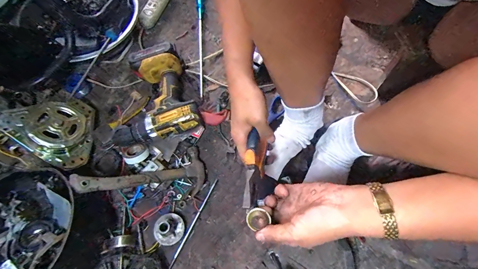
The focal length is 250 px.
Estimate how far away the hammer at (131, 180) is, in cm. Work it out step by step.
Edge pixels: (77, 192), (203, 163)
Actual size across the line of sight ~ 24.6 cm
Size in pixels = sqrt((203 - 77)**2 + (192 - 163)**2) = 129 px
Distance = focal length * actual size / size in pixels = 250 * 24.6 / 129 = 47.7 cm
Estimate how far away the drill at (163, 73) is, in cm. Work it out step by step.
Edge pixels: (164, 41), (164, 138)
Actual size across the line of sight ~ 22.1 cm
Size in pixels = 138 - 41 = 97 px
Distance = focal length * actual size / size in pixels = 250 * 22.1 / 97 = 57.0 cm
